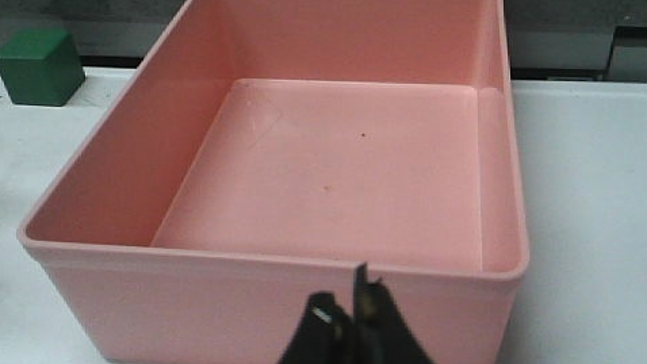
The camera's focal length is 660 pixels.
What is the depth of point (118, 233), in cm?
40.6
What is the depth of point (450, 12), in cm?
54.0
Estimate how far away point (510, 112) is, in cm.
37.1
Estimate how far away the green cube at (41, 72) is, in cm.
60.3
